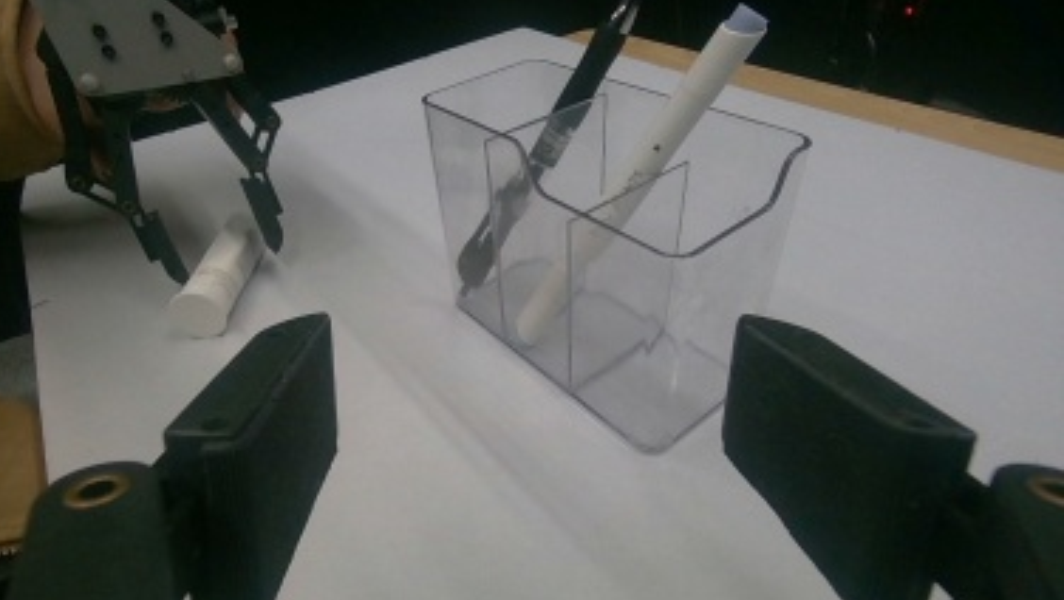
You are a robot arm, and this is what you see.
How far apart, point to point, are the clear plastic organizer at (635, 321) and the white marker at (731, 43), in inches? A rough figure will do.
About 4 inches, straight-line.
